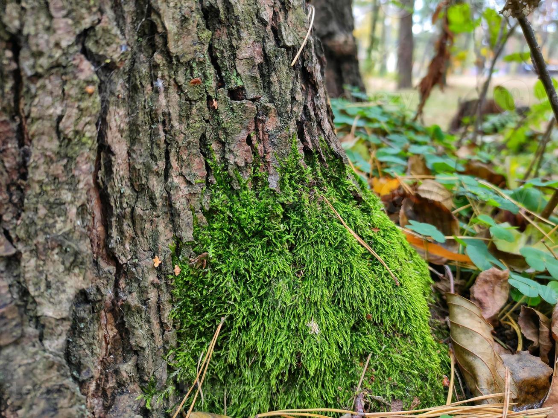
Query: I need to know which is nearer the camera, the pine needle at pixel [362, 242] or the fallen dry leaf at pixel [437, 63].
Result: Going with the pine needle.
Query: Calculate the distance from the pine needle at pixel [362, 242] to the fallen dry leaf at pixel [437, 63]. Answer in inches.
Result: Approximately 12.6in.
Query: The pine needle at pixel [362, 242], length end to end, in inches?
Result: Approximately 2.6in.
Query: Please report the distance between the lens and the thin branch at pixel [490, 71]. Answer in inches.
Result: The depth is 16.0in.
